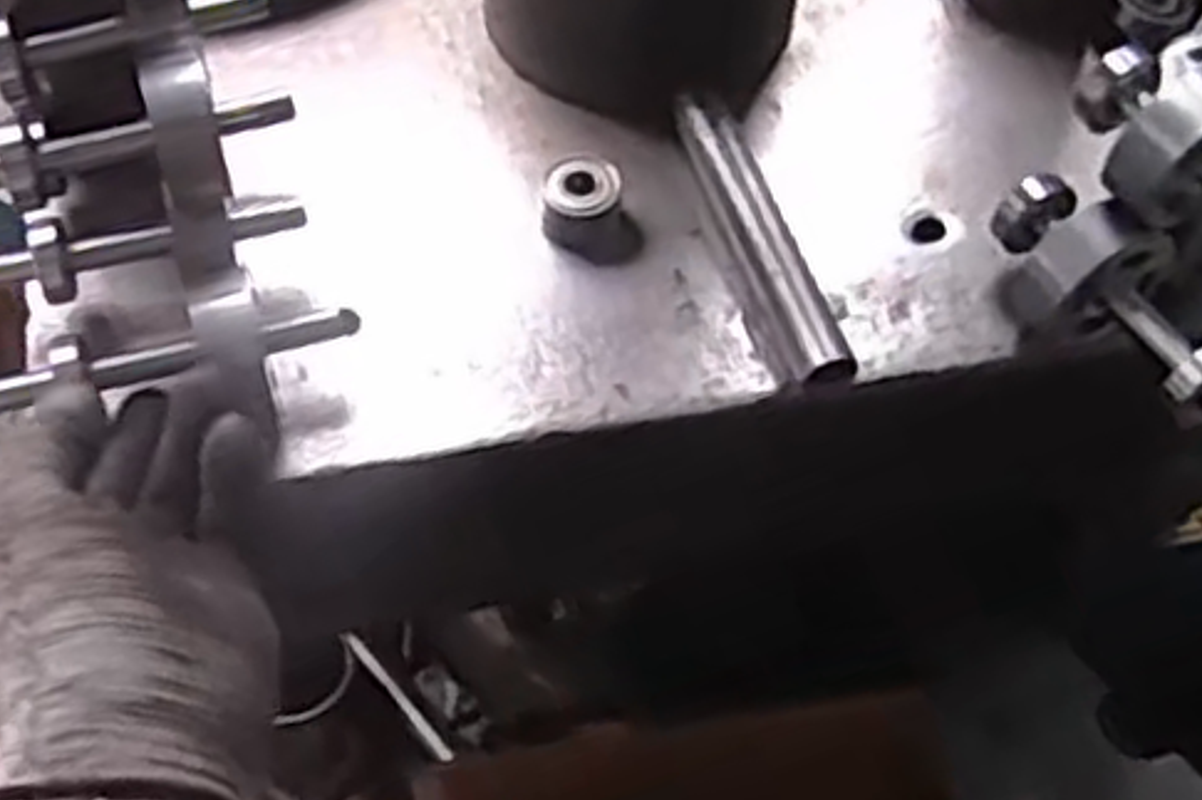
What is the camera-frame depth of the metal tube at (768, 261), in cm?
57.2
